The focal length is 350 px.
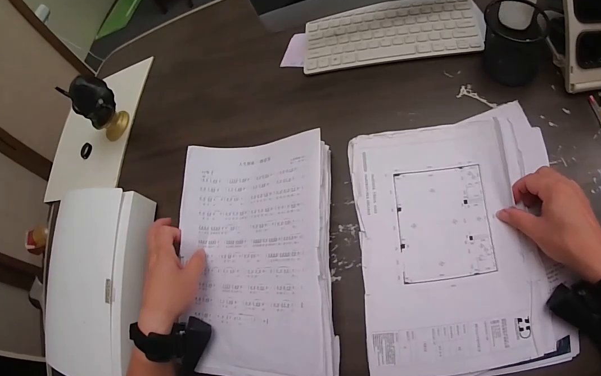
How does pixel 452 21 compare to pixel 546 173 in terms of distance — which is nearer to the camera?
pixel 546 173

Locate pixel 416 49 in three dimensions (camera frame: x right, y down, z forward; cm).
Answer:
(16.8, -20.4, 46.1)

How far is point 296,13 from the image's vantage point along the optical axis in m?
0.47

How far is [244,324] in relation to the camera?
1.289 feet

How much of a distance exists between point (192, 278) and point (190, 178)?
0.15 meters

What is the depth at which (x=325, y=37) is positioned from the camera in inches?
20.69

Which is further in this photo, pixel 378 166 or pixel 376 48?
pixel 376 48

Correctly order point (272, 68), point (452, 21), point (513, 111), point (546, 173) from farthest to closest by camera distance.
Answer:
point (272, 68)
point (452, 21)
point (513, 111)
point (546, 173)

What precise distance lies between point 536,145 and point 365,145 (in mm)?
222

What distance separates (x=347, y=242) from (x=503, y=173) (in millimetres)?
206

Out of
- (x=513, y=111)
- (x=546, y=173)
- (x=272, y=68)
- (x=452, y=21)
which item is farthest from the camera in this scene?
(x=272, y=68)

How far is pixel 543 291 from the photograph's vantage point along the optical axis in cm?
29.5

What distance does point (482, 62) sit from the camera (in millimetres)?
426

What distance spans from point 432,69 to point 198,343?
1.605 feet

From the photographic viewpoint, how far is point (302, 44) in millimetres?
558

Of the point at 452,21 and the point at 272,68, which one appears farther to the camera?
the point at 272,68

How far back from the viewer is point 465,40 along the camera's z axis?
434mm

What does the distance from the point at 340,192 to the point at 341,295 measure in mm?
130

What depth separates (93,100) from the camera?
1.711ft

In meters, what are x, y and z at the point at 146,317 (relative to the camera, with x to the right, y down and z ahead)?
(-0.179, 0.149, 0.347)

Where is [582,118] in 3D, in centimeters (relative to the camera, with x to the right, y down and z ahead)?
(37.8, -8.7, 34.6)

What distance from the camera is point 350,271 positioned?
1.303ft

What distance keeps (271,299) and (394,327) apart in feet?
0.47
